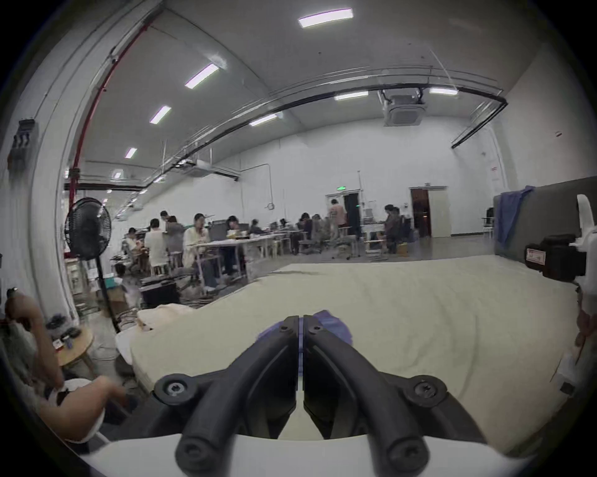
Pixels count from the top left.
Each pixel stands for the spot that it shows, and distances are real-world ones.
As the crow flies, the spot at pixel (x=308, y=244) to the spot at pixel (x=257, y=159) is 5.79 m.
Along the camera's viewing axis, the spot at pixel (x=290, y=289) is 0.96 m out.
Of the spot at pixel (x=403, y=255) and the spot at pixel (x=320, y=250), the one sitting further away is the spot at pixel (x=320, y=250).
